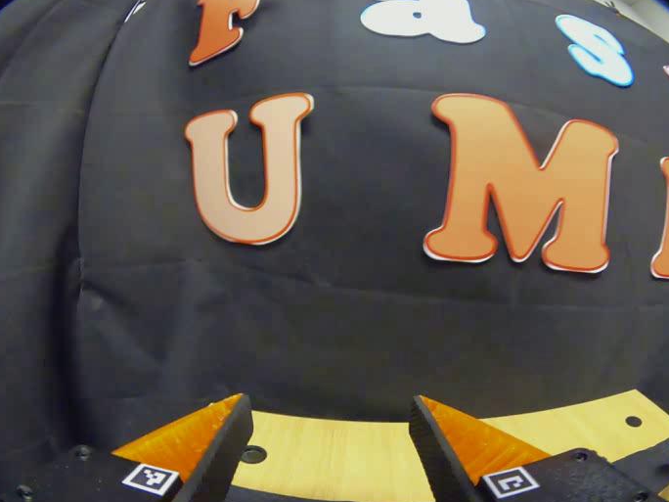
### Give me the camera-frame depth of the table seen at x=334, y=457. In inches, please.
~17.8 inches

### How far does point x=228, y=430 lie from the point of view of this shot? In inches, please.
~4.1 inches

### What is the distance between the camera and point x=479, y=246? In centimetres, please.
~49.7 centimetres

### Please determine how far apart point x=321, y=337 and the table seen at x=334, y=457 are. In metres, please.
~0.266 metres

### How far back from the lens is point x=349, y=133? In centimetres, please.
~51.4 centimetres

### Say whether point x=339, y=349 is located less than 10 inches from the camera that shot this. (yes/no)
no

